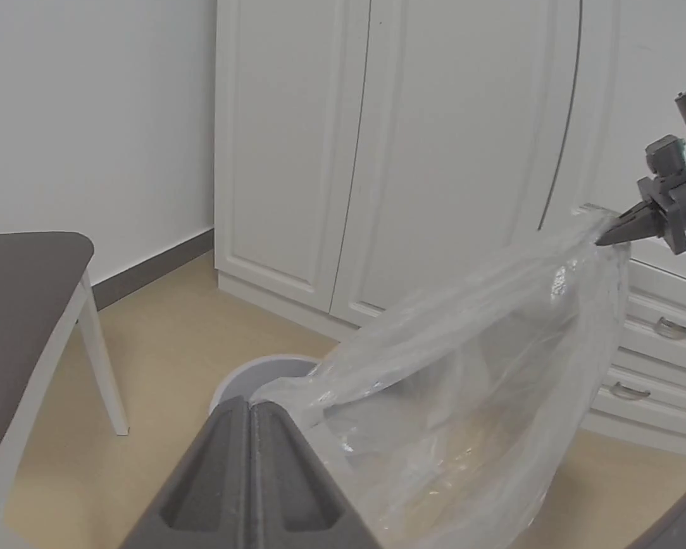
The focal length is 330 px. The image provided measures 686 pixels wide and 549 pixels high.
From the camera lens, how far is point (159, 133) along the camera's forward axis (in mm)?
807

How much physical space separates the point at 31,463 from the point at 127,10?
3.536ft

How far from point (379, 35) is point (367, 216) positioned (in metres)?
0.38

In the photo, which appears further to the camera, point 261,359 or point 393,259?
point 393,259

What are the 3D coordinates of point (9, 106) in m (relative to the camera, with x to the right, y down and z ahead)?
(-0.662, -0.341, 0.379)

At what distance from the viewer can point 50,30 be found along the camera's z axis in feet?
1.28

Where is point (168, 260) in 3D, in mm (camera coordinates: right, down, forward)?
(-602, -40, 1026)

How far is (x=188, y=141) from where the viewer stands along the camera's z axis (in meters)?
0.93

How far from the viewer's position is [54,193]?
558 mm

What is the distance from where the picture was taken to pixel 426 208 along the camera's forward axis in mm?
692

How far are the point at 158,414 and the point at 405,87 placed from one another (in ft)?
2.77

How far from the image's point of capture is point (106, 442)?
0.50 meters

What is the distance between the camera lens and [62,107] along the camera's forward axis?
1.632ft

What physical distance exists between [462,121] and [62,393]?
1024 millimetres

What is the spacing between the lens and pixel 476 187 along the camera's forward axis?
641mm

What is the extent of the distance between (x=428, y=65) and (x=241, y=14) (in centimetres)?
45.9

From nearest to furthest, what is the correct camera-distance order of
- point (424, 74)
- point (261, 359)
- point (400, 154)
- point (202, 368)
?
point (261, 359)
point (424, 74)
point (400, 154)
point (202, 368)

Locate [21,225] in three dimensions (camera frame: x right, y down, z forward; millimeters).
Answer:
(-713, -96, 498)

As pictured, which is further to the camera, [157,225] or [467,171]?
[157,225]

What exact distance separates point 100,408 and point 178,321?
0.35 m

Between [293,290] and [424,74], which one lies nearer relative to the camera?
[424,74]

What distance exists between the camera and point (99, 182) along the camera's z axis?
0.67 metres

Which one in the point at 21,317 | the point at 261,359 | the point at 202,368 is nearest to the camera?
the point at 21,317
